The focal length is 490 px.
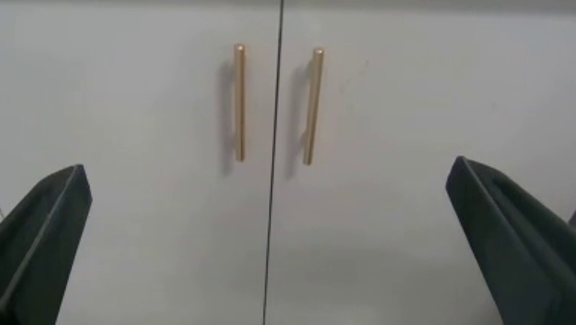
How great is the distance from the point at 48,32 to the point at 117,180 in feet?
0.681

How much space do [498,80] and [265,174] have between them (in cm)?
28.3

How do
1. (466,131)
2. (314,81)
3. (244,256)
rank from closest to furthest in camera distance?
(314,81) → (466,131) → (244,256)

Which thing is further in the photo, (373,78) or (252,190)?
(252,190)

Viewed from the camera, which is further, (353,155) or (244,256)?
(244,256)

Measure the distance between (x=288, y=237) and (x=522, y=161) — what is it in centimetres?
31.3

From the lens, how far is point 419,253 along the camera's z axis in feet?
2.326

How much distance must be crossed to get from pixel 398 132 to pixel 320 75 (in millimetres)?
132

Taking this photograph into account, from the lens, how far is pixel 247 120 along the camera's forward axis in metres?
0.571

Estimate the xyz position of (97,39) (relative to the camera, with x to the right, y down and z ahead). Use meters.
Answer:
(-0.203, -0.131, 0.502)

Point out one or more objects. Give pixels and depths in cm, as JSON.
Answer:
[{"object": "double cabinet doors", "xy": [273, 149], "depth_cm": 59.5}]

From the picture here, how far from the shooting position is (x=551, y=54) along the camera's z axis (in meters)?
0.523

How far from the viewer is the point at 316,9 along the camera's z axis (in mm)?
491

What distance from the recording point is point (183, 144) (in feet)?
1.926

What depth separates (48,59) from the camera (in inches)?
20.25

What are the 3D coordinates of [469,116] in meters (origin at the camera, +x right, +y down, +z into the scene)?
(0.201, -0.050, 0.568)

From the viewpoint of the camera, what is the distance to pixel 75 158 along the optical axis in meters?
0.595

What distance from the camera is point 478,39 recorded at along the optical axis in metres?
0.513
